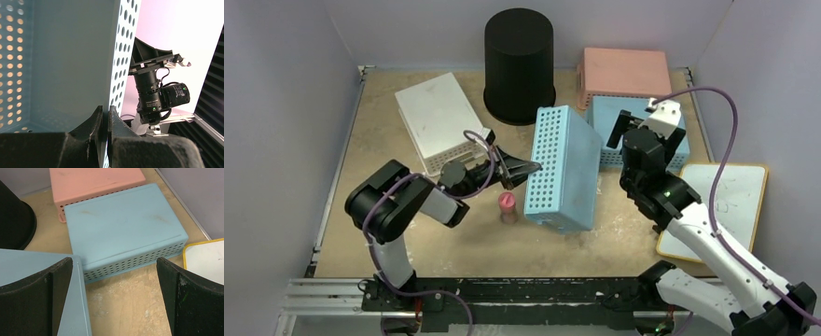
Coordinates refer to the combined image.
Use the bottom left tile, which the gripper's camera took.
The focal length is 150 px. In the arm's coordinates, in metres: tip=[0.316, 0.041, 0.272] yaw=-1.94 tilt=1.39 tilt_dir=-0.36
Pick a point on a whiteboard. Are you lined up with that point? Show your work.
Whiteboard: at (214, 261)
Going straight down, the gripper lands at: (121, 300)
Error right in the picture ≈ 0.214 m
Error up in the picture ≈ 0.071 m
Picture right, in the arm's axes = (cos(yaw), sin(yaw)) = (cos(-1.94), sin(-1.94)) = (-0.361, -0.933)
Picture up, in the arm's axes = (-sin(yaw), cos(yaw)) = (0.933, -0.361)
Move = error right × picture right + error up × picture up = 0.214 × (-0.361, -0.933) + 0.071 × (0.933, -0.361) = (-0.011, -0.225) m
Target = tip + move = (0.316, 0.041) + (-0.011, -0.225) = (0.305, -0.184) m
Length of the move = √((-0.011)² + (-0.225)²) = 0.225 m
Lined up (within 0.02 m)? 0.225 ≥ 0.02, so no
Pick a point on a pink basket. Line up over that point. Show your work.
Pink basket: at (93, 175)
Going straight down, the gripper lands at: (121, 300)
Error right in the picture ≈ -0.074 m
Error up in the picture ≈ 0.339 m
Picture right, in the arm's axes = (cos(yaw), sin(yaw)) = (cos(-1.94), sin(-1.94)) = (-0.361, -0.933)
Picture up, in the arm's axes = (-sin(yaw), cos(yaw)) = (0.933, -0.361)
Move = error right × picture right + error up × picture up = -0.074 × (-0.361, -0.933) + 0.339 × (0.933, -0.361) = (0.343, -0.053) m
Target = tip + move = (0.316, 0.041) + (0.343, -0.053) = (0.659, -0.012) m
Length of the move = √(0.343² + (-0.053)²) = 0.347 m
Lined up already (within 0.02 m)? 0.347 ≥ 0.02, so no
